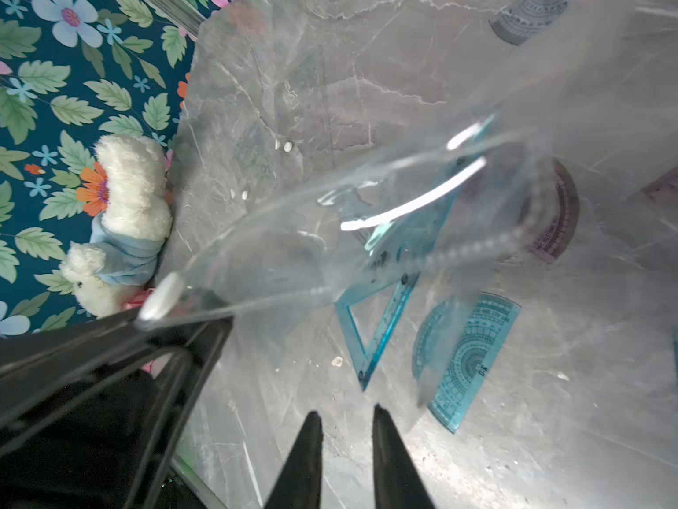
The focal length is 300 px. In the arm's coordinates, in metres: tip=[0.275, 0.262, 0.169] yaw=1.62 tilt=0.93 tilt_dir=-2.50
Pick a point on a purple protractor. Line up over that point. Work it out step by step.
Purple protractor: at (557, 220)
Where the gripper would land: (470, 381)
Gap right in the image ≈ 0.066 m
Gap up in the image ≈ 0.100 m
Image right, in the arm's axes = (cos(yaw), sin(yaw)) = (cos(1.62), sin(1.62)) = (-0.049, 0.999)
Image up, in the arm's axes = (-sin(yaw), cos(yaw)) = (-0.999, -0.049)
Move = gap right × image right + gap up × image up = 0.066 × (-0.049, 0.999) + 0.100 × (-0.999, -0.049) = (-0.103, 0.061) m
Goal = tip + move = (0.275, 0.262) + (-0.103, 0.061) = (0.172, 0.323) m
Length of the move = √((-0.103)² + 0.061²) = 0.120 m
Lined up before the move (within 0.02 m)? 0.120 ≥ 0.02, so no
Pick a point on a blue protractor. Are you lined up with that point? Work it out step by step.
Blue protractor: at (468, 361)
Where the gripper would land: (470, 381)
Gap right in the image ≈ 0.000 m
Gap up in the image ≈ 0.013 m
Image right, in the arm's axes = (cos(yaw), sin(yaw)) = (cos(1.62), sin(1.62)) = (-0.049, 0.999)
Image up, in the arm's axes = (-sin(yaw), cos(yaw)) = (-0.999, -0.049)
Move = gap right × image right + gap up × image up = 0.000 × (-0.049, 0.999) + 0.013 × (-0.999, -0.049) = (-0.013, -0.001) m
Goal = tip + move = (0.275, 0.262) + (-0.013, -0.001) = (0.262, 0.261) m
Length of the move = √((-0.013)² + (-0.001)²) = 0.013 m
Lined up (within 0.02 m)? 0.013 < 0.02, so yes
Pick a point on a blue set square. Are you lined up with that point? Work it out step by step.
Blue set square: at (393, 321)
Where the gripper would land: (470, 381)
Gap right in the image ≈ -0.055 m
Gap up in the image ≈ 0.042 m
Image right, in the arm's axes = (cos(yaw), sin(yaw)) = (cos(1.62), sin(1.62)) = (-0.049, 0.999)
Image up, in the arm's axes = (-sin(yaw), cos(yaw)) = (-0.999, -0.049)
Move = gap right × image right + gap up × image up = -0.055 × (-0.049, 0.999) + 0.042 × (-0.999, -0.049) = (-0.039, -0.057) m
Goal = tip + move = (0.275, 0.262) + (-0.039, -0.057) = (0.236, 0.205) m
Length of the move = √((-0.039)² + (-0.057)²) = 0.069 m
Lined up (within 0.02 m)? 0.069 ≥ 0.02, so no
